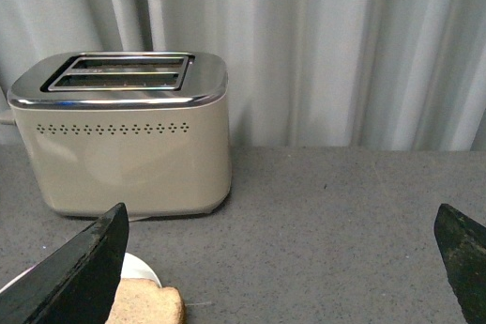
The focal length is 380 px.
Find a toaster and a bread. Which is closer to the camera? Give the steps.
Toaster: at (120, 135), depth ≈ 41.3 cm
Bread: at (142, 316), depth ≈ 34.6 cm
Depths: 34.6 < 41.3
Answer: bread
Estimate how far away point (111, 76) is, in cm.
44.7
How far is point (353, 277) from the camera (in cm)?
41.3
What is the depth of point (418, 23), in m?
0.54
